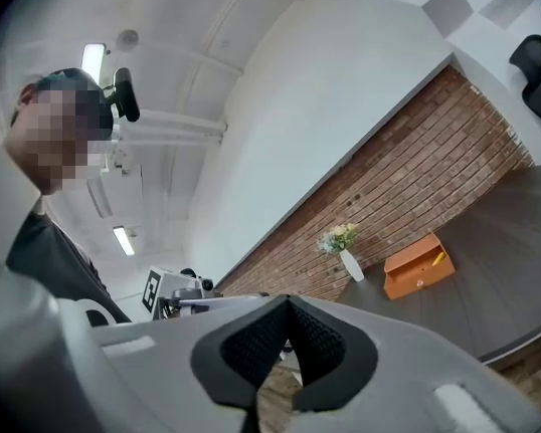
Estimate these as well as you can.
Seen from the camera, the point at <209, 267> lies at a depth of 2.7 m.
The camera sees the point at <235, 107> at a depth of 1.6 m.
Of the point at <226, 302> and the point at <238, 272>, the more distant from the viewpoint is the point at <238, 272>.
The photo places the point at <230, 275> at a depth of 2.4 m.
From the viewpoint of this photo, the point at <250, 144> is 1.4 m away.
